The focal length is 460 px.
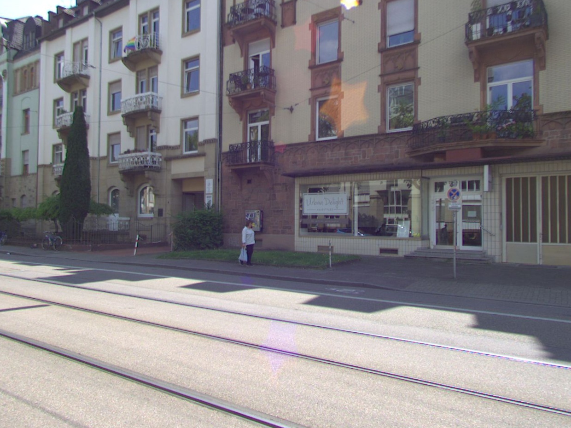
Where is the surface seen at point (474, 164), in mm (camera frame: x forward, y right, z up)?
(17178, 6854, 1757)

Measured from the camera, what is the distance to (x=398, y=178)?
19.1 m

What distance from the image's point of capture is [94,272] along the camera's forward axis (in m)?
13.7

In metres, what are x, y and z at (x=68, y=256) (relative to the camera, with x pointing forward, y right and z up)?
(21.20, -10.27, -1.93)

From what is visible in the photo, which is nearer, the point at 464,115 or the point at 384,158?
the point at 464,115

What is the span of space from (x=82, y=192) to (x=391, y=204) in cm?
1595

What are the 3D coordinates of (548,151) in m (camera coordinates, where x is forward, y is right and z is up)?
(16.12, 8.89, 2.09)

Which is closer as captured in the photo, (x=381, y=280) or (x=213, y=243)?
(x=381, y=280)

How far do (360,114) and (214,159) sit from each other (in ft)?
28.1

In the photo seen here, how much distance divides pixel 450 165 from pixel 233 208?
439 inches

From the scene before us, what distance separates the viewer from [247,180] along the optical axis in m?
23.6

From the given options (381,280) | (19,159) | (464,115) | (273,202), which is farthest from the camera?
(19,159)

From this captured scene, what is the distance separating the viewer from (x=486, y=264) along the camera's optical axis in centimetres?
1631

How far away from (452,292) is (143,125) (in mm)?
22138

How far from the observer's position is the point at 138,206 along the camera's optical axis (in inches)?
1120

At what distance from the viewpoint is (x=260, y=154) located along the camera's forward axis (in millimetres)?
23518

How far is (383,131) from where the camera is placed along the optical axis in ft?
64.0

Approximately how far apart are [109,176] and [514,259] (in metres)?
24.6

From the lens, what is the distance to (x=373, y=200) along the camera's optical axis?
25.6 meters

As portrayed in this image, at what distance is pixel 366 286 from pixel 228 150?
14.2m

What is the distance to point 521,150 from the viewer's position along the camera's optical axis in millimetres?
16618

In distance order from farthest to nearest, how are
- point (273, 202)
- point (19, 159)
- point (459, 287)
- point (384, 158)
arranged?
1. point (19, 159)
2. point (273, 202)
3. point (384, 158)
4. point (459, 287)

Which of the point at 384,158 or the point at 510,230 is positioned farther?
the point at 384,158
